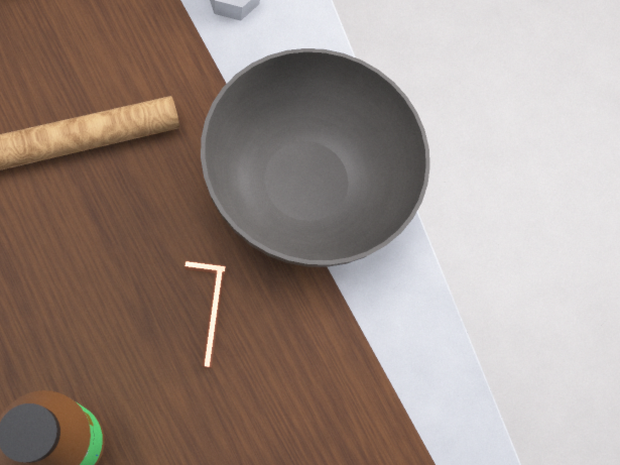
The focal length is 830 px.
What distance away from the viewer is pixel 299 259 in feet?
1.83

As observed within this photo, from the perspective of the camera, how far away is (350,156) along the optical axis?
2.121 ft

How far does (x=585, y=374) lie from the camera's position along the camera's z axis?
1.33m

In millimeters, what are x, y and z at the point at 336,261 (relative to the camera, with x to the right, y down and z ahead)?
(18, 20, 562)

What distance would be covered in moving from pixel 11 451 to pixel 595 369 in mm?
1095

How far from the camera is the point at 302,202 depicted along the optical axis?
2.074ft

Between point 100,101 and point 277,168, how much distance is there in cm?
14.6

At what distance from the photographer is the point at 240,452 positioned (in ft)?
1.90

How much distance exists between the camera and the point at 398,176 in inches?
24.55

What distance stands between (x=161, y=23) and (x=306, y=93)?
0.437 feet

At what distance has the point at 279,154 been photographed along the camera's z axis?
2.102ft

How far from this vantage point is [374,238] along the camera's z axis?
0.60 m

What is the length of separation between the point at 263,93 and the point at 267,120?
0.02m

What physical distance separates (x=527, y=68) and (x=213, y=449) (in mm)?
1098

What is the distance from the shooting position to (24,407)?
43.6cm

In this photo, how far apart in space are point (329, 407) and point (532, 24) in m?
1.10

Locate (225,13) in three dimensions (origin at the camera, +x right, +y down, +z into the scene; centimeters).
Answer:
(-6.8, -17.7, 67.0)

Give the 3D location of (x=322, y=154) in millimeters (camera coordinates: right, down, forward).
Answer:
(9, -60, 645)
